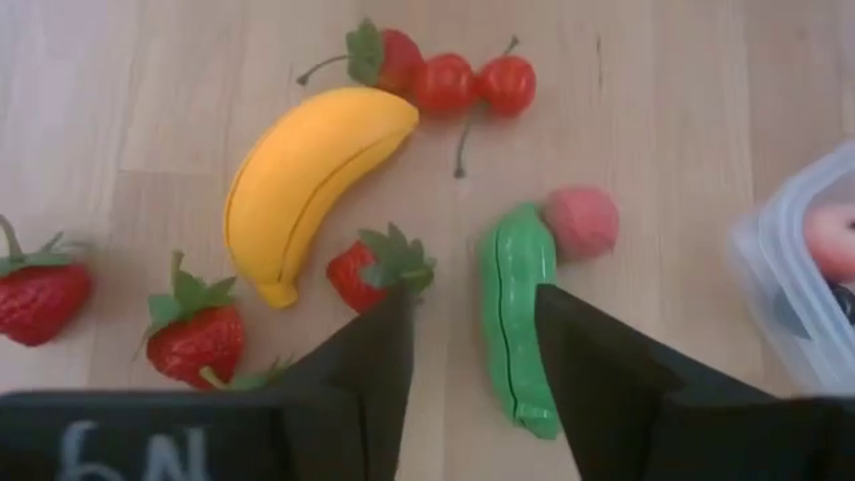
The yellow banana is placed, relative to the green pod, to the left in this shot.
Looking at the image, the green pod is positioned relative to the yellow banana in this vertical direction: down.
